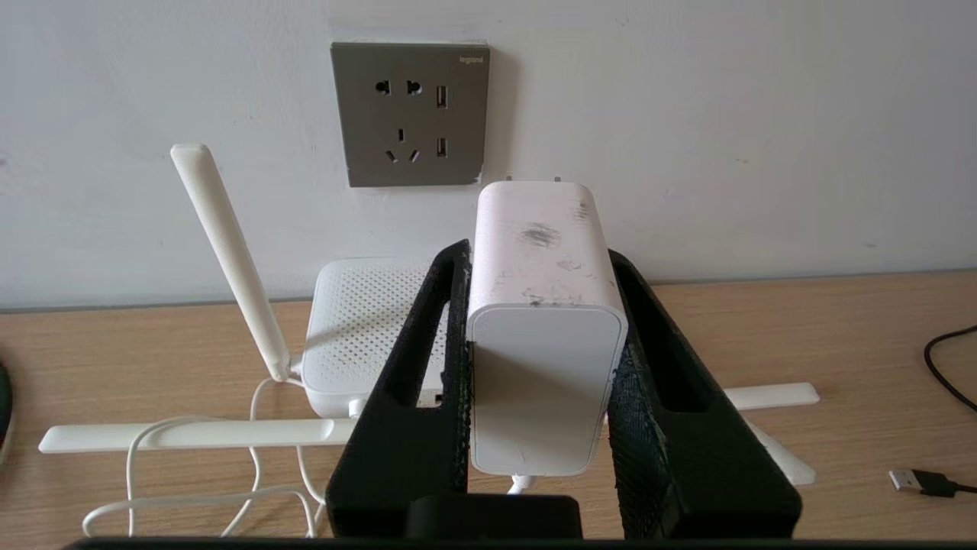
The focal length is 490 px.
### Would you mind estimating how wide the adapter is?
around 1.2 in

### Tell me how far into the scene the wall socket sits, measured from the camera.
around 11.3 in

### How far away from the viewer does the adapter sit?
around 3.7 in

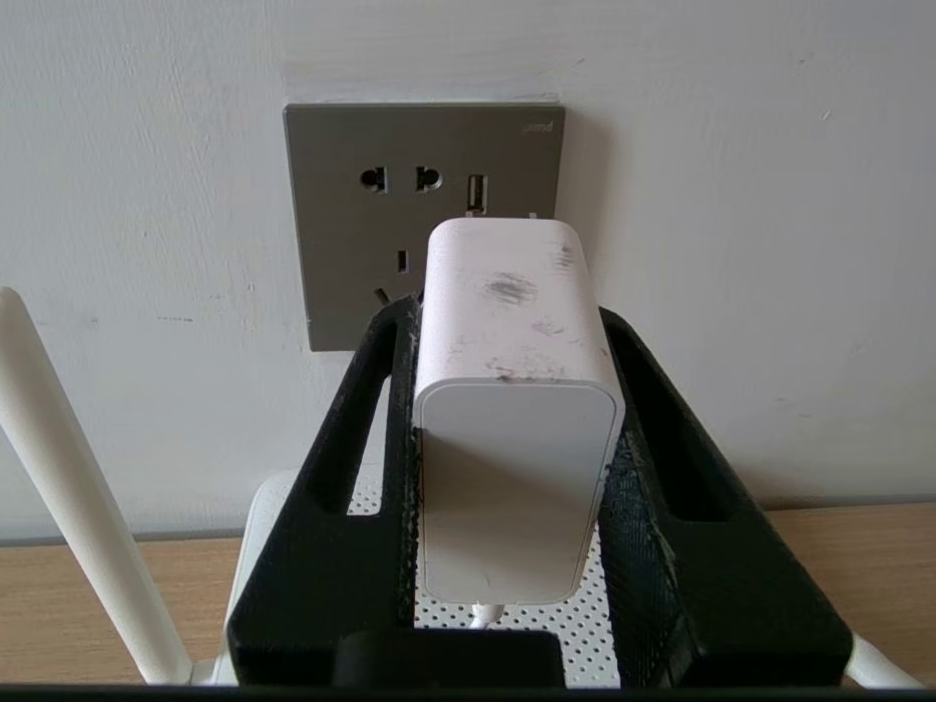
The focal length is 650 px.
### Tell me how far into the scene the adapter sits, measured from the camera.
around 3.6 in

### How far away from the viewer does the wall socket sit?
around 8.3 in

